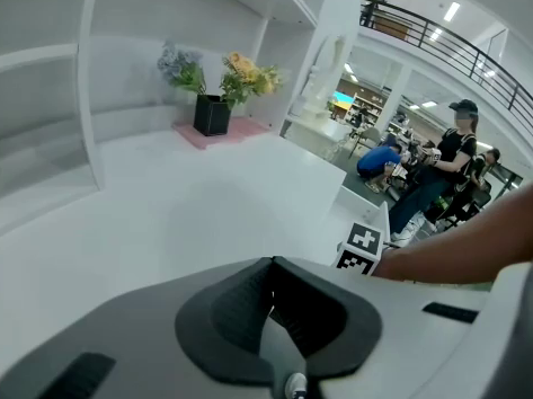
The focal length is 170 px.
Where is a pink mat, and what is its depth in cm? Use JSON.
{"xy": [236, 132], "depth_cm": 65.6}
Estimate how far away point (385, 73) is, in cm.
317.9
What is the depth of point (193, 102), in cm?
59.5
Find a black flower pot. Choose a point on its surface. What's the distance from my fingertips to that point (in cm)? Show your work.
Where the fingertips would meet: pixel (283, 256), depth ≈ 11.0 cm
Black flower pot: pixel (211, 113), depth ≈ 49.9 cm
Forward = object depth − fingertip depth = 49.9 − 11.0 = 38.9 cm
Right of the fingertips ≈ -19.9 cm
Down from the fingertips ≈ -25.9 cm
Distance = √(forward² + right² + down²) = √(38.9² + (-19.9)² + (-25.9)²) = 50.8 cm
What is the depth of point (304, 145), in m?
1.335
